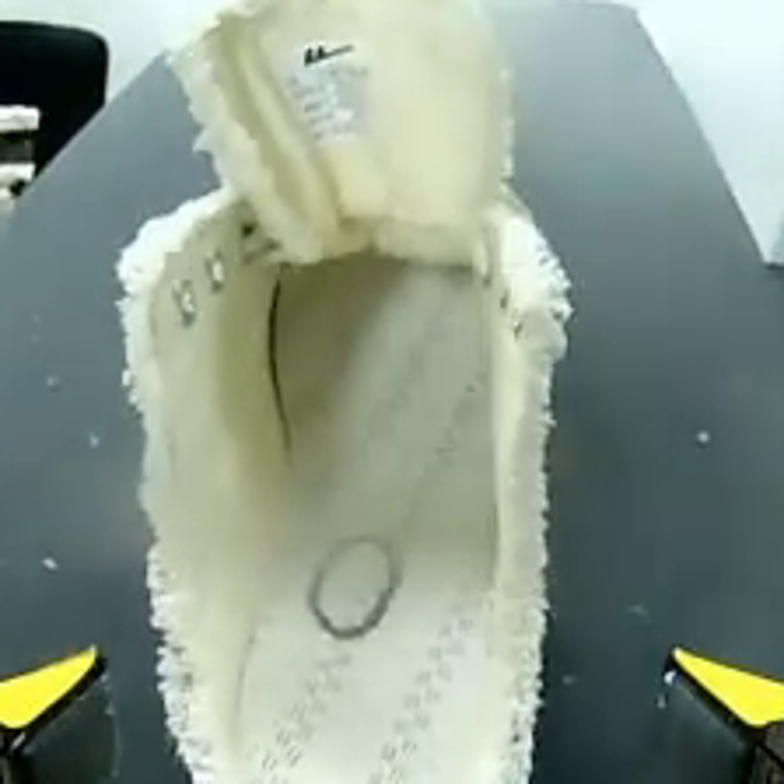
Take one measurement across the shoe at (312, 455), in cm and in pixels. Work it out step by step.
True span ≈ 7.8 cm
Opposite edges: (145, 455), (544, 455)
Span in the image = 544 − 145 = 399 px
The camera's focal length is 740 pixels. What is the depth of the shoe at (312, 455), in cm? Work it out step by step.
Depth = focal length × true span / span in the image = 740 × 7.8 / 399 = 14.5 cm
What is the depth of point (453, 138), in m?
0.180
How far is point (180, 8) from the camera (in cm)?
143.9
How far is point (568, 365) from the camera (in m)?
0.269
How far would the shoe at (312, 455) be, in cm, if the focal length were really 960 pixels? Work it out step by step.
Depth = focal length × true span / span in the image = 960 × 7.8 / 399 = 18.8 cm
